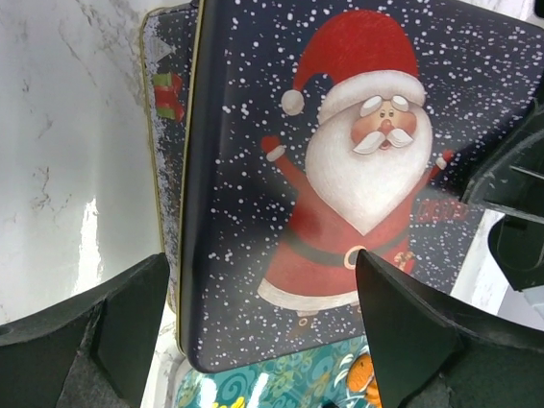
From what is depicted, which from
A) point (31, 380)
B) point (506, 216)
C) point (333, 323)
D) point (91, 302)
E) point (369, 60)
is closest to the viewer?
point (31, 380)

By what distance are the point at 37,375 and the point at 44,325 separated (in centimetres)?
1.7

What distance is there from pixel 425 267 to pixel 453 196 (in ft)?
0.136

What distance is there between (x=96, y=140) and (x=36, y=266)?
0.209 ft

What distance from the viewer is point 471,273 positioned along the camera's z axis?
56.1 centimetres

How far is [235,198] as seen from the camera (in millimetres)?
138

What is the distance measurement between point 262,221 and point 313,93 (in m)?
0.051

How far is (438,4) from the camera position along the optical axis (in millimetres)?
150

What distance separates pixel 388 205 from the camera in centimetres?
17.4

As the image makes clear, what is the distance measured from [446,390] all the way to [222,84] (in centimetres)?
10.3

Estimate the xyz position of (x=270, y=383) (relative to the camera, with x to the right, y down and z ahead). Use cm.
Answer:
(-0.1, 14.7, 30.3)

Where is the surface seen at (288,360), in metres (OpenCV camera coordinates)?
(0.014, 0.131, 0.311)

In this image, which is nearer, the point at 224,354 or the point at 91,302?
the point at 91,302

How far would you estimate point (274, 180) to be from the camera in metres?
0.143

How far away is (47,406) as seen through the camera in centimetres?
6.6

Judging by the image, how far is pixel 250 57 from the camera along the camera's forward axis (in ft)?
0.401

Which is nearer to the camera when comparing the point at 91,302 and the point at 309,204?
the point at 91,302

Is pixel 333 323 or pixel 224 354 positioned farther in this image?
pixel 333 323

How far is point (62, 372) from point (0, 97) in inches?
4.80

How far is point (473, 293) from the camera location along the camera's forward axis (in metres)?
0.596

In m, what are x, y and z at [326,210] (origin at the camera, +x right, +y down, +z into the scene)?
(0.023, 0.003, 0.159)

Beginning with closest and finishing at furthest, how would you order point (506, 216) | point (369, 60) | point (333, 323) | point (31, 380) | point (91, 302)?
point (31, 380) → point (91, 302) → point (369, 60) → point (333, 323) → point (506, 216)

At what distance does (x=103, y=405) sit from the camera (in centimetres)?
8.8
